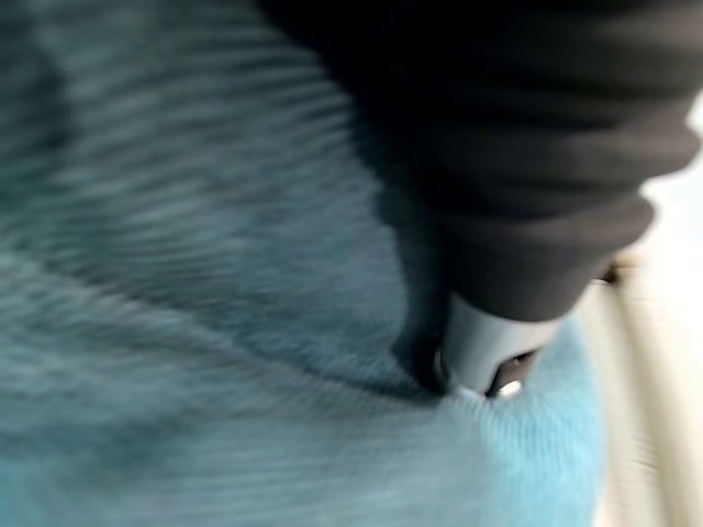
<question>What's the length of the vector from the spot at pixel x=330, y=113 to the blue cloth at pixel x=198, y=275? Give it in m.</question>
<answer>About 0.051 m apart.</answer>
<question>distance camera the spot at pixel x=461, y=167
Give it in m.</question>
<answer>Its depth is about 0.064 m.</answer>
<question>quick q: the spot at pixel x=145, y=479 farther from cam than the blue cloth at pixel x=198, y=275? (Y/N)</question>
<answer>Y</answer>
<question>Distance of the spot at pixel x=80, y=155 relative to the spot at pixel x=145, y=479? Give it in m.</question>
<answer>Straight line: 0.097 m.</answer>
